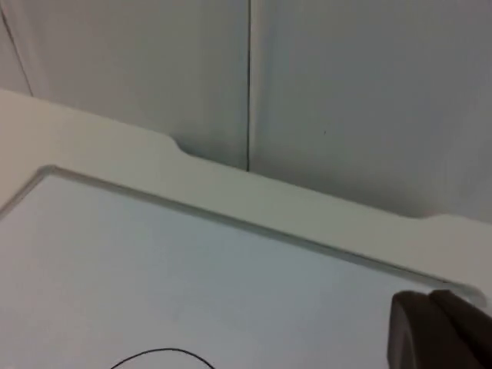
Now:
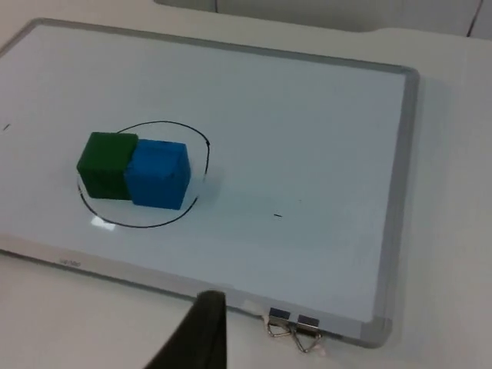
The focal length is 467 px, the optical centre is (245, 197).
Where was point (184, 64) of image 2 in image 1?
[206, 252]
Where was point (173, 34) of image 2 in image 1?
[196, 206]
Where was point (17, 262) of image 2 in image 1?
out of view
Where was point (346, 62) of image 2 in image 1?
[396, 270]
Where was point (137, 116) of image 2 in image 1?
[144, 332]
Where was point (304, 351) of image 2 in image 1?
out of view
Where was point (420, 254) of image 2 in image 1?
out of view
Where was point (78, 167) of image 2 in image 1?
out of view
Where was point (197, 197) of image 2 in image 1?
out of view
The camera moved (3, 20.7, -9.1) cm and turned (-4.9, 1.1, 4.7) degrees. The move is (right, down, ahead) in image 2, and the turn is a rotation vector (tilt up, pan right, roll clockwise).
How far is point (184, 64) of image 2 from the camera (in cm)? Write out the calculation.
Match in image 1: (206, 252)
Lens distortion: small
Without the rotation = (206, 252) rotated by (4.9, -1.1, -4.7) degrees = (200, 215)
Shift in y = 215 - 64 = 151 px
Pixels from centre = 215 - 197 = 18 px
Depth = (focal length × move down - pixels from centre × move ahead) / shift = (467 × 20.7 - 18 × (-9.1)) / 151 = (9666.9 - (-163.8)) / 151 = 9830.7 / 151 = 65.1 cm
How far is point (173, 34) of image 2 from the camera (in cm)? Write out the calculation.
Match in image 1: (196, 206)
Lens distortion: small
Without the rotation = (196, 206) rotated by (4.9, -1.1, -4.7) degrees = (186, 170)
Shift in y = 170 - 34 = 136 px
Pixels from centre = 170 - 197 = -27 px
Depth = (focal length × move down - pixels from centre × move ahead) / shift = (467 × 20.7 - (-27) × (-9.1)) / 136 = (9666.9 - 245.7) / 136 = 9421.2 / 136 = 69.3 cm
